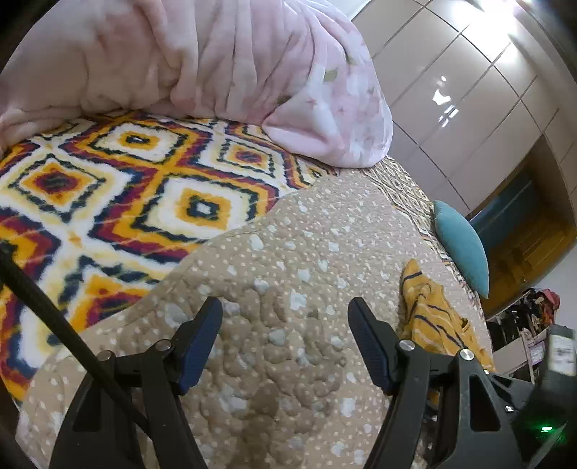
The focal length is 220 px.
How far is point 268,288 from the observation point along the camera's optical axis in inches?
6.41

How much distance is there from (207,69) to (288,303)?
0.277 m

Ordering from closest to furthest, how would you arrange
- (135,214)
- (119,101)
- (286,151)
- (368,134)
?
(135,214), (119,101), (286,151), (368,134)

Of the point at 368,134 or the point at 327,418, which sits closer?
the point at 327,418

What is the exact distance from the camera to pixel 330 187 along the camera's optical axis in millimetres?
344

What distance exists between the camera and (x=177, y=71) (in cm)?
17.4

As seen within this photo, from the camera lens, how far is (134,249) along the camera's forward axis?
0.411 ft

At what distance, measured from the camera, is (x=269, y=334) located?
140 mm

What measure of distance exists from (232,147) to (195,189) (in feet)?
0.360

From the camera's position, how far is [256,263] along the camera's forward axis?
172 millimetres

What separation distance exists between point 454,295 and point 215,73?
68.7cm

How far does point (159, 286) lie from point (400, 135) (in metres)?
2.135

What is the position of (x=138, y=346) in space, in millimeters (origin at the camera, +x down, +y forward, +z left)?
(53, 85, 75)

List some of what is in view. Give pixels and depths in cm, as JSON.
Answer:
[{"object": "bunched pink blanket", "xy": [234, 65], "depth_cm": 21.1}, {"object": "teal cushion", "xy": [465, 245], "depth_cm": 64.1}]

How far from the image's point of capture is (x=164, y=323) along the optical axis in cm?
10.3

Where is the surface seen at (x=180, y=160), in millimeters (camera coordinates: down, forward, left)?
(-85, 202, 111)

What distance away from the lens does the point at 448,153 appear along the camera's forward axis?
4.902ft

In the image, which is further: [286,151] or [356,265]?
[286,151]
